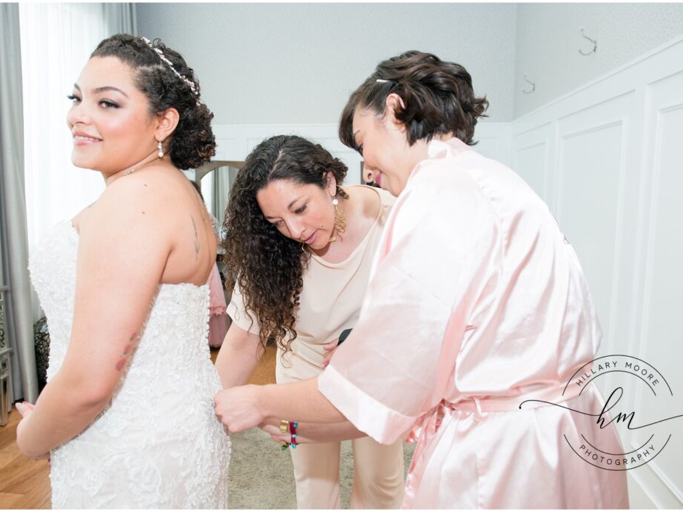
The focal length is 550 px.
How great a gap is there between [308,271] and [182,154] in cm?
67

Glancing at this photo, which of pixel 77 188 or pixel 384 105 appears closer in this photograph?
pixel 384 105

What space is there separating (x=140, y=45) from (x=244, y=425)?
0.77m

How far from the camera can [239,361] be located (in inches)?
64.9

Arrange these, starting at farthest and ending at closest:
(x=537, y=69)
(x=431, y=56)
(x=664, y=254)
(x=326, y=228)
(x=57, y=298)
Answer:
(x=537, y=69) > (x=664, y=254) > (x=326, y=228) > (x=431, y=56) > (x=57, y=298)

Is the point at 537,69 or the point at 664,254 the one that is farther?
the point at 537,69

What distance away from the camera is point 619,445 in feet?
3.42

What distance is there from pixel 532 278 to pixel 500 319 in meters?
0.08

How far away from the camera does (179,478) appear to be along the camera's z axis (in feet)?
3.45

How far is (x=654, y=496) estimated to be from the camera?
7.47 feet

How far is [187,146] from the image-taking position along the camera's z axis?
114 cm

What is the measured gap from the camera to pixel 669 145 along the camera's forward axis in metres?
2.19

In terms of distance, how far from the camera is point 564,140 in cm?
348

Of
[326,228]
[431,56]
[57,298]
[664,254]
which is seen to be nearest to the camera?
[57,298]

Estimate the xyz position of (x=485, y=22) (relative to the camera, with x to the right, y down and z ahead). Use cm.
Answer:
(127, -207, 493)

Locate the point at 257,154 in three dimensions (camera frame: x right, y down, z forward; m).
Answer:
(-0.24, -0.29, 1.59)

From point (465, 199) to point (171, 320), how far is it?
575 millimetres

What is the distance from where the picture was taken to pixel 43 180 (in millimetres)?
4034

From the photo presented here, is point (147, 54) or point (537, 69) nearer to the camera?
point (147, 54)

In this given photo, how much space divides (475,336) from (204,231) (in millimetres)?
529

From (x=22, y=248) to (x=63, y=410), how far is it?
9.87ft

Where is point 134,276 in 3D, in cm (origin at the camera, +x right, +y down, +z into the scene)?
(-33, 3, 89)

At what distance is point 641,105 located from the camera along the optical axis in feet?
7.92
